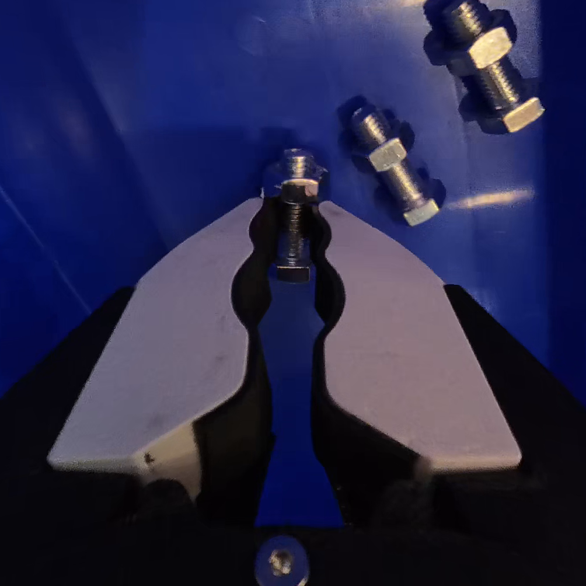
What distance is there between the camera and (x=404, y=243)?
16.5 cm

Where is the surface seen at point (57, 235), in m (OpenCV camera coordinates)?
(-0.079, -0.021, 0.158)

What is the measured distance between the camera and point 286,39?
12.2 centimetres

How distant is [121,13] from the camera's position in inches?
4.61

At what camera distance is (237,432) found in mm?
73

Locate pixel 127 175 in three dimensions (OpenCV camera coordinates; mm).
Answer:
(-52, -38, 146)

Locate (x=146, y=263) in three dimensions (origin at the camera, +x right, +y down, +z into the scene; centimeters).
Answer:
(-5.1, -1.2, 16.7)

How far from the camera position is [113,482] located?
0.215ft

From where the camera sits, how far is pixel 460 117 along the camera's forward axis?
138mm

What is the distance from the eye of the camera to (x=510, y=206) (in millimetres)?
158

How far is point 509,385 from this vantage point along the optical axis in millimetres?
76

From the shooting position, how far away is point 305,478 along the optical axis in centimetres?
22.2

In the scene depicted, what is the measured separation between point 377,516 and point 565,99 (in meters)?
0.134

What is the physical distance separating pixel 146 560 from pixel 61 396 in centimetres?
3.2
